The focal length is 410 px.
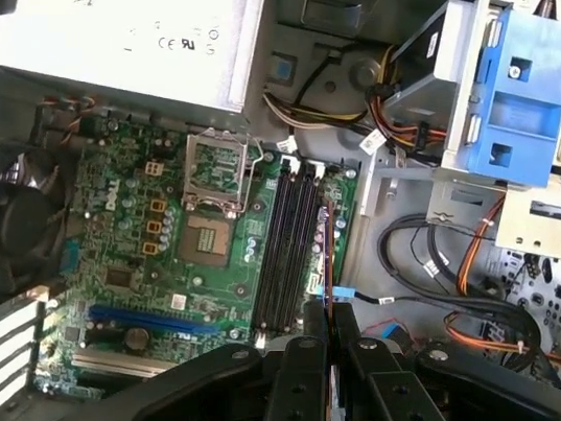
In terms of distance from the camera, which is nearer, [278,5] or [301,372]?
[301,372]

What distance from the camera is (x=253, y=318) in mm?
359

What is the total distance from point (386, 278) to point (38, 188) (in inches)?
11.14

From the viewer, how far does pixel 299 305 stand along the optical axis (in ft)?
1.185

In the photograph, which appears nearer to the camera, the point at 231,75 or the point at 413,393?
the point at 413,393

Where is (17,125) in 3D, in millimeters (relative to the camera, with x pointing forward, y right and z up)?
(266, -167, 54)

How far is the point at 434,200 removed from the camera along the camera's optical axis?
0.313 meters

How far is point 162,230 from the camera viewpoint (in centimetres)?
34.8

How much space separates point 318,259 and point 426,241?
0.102 metres

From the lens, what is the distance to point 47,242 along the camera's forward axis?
0.943ft

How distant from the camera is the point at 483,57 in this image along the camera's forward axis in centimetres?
20.2

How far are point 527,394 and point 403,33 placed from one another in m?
0.269

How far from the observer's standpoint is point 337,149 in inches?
14.19

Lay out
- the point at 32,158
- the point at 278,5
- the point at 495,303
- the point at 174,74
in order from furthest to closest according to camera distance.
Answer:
the point at 495,303 → the point at 278,5 → the point at 32,158 → the point at 174,74

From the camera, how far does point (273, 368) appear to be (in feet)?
0.371

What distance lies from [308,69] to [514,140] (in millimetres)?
200

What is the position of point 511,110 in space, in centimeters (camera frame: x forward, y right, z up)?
(20.2, 11.7, 5.1)

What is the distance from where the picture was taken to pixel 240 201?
352 mm

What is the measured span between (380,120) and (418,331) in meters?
0.198

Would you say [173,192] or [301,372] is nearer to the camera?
[301,372]

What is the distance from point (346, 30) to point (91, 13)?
4.95 inches

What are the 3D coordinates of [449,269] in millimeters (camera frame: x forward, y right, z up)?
(373, 156, -54)

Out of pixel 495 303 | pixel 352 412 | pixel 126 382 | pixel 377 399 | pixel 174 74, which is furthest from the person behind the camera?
pixel 126 382
